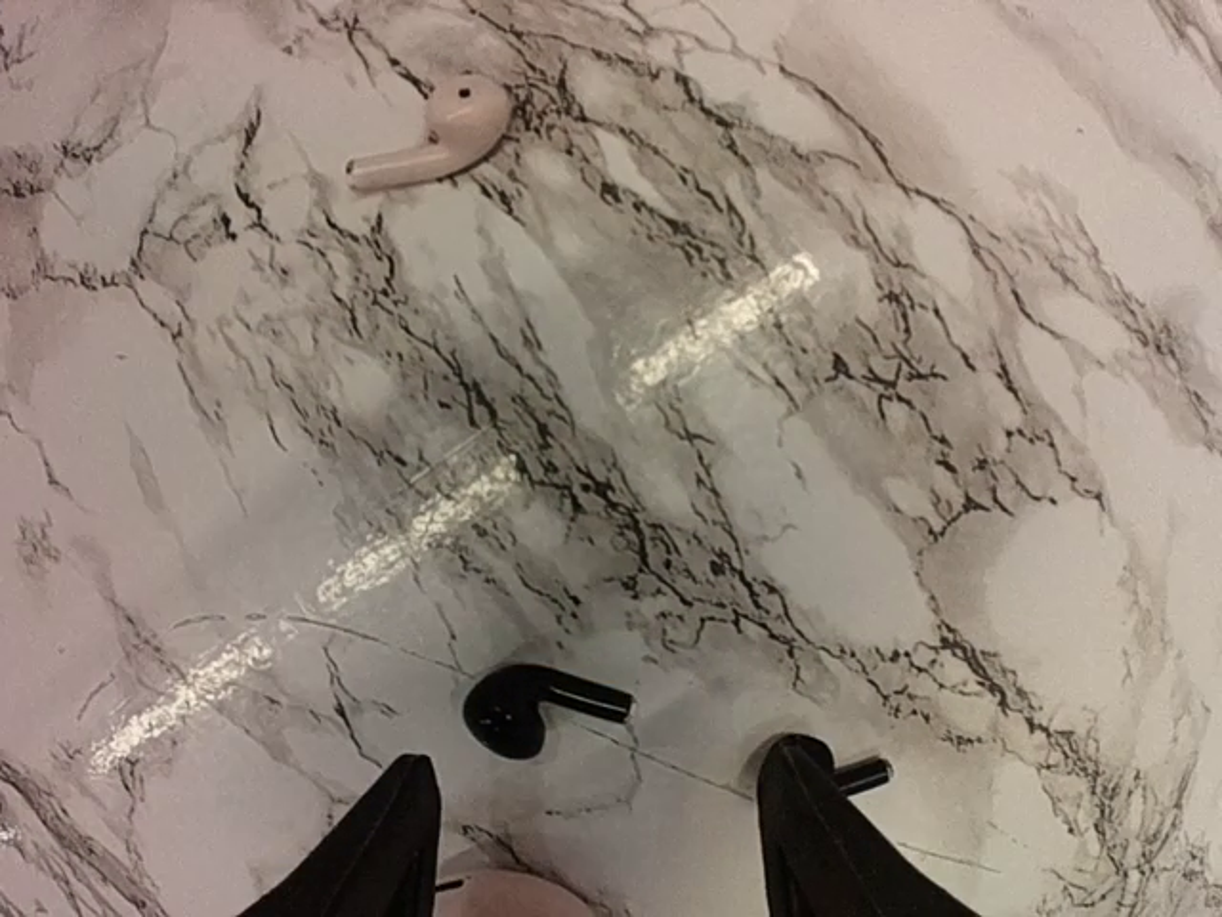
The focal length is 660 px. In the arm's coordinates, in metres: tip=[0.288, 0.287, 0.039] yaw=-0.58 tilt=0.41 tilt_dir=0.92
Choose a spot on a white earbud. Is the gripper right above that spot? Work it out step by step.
White earbud: pixel (468, 109)
Spot straight below the gripper: (596, 720)
Error right in the image ≈ -0.020 m
Error up in the image ≈ 0.111 m
Image right, in the arm's axes = (cos(yaw), sin(yaw)) = (cos(-0.58), sin(-0.58)) = (0.836, -0.548)
Image up, in the arm's axes = (-sin(yaw), cos(yaw)) = (0.548, 0.836)
Move = error right · image right + error up · image up = -0.020 · (0.836, -0.548) + 0.111 · (0.548, 0.836) = (0.044, 0.104) m
New position = tip + move = (0.288, 0.287) + (0.044, 0.104) = (0.332, 0.391) m
Distance to move = √(0.044² + 0.104²) = 0.113 m
Lined up (within 0.02 m)? 0.113 ≥ 0.02, so no
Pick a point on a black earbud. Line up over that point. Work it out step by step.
Black earbud: pixel (503, 715)
Spot straight below the gripper: (596, 720)
Error right in the image ≈ -0.017 m
Error up in the image ≈ 0.003 m
Image right, in the arm's axes = (cos(yaw), sin(yaw)) = (cos(-0.58), sin(-0.58)) = (0.836, -0.548)
Image up, in the arm's axes = (-sin(yaw), cos(yaw)) = (0.548, 0.836)
Move = error right · image right + error up · image up = -0.017 · (0.836, -0.548) + 0.003 · (0.548, 0.836) = (-0.013, 0.012) m
New position = tip + move = (0.288, 0.287) + (-0.013, 0.012) = (0.275, 0.299) m
Distance to move = √((-0.013)² + 0.012²) = 0.018 m
Lined up already (within 0.02 m)? 0.018 < 0.02, so yes
